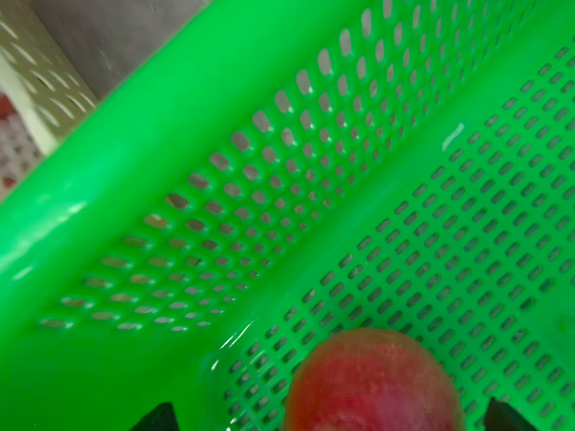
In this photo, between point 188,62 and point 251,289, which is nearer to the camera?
point 188,62

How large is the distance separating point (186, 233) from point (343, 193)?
0.070 meters

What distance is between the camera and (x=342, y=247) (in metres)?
0.154

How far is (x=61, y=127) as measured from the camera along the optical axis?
0.361 feet

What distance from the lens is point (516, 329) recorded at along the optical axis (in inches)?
5.04

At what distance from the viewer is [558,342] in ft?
0.404

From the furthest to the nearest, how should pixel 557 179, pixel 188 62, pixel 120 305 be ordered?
1. pixel 557 179
2. pixel 120 305
3. pixel 188 62

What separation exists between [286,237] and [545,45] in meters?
0.152

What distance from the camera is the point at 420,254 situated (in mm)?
143

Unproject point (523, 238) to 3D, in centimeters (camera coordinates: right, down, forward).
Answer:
(10.7, 1.0, 13.4)

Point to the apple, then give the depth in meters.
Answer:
(373, 429), 0.090 meters

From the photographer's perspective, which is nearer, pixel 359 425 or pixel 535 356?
pixel 359 425

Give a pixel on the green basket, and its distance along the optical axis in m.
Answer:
(128, 153), 0.082 m

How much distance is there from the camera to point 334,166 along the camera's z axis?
4.96 inches

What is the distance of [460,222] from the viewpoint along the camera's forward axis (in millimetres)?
142

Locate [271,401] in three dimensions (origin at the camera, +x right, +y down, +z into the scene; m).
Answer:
(-0.007, 0.080, 0.147)

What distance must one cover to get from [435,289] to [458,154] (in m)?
0.061

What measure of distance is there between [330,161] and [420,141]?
2.19 inches

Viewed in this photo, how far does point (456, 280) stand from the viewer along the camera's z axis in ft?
0.451
